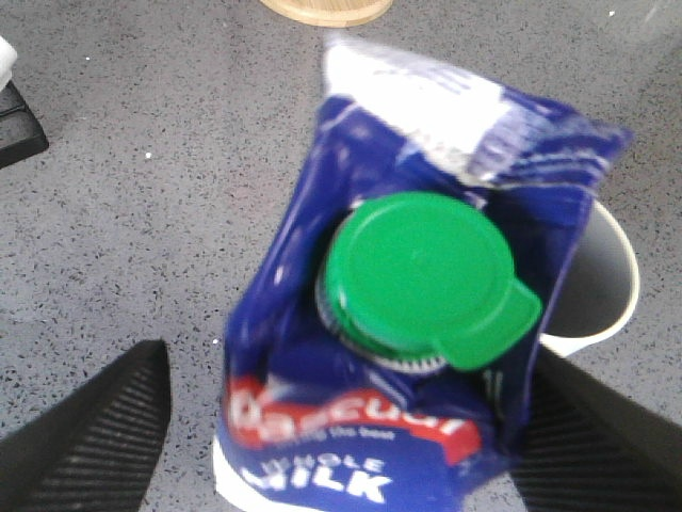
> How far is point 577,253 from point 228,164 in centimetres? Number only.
21.3
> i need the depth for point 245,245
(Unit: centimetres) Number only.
31.1
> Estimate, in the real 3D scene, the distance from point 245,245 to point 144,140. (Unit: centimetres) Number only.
9.9
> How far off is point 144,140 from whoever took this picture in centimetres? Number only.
33.6
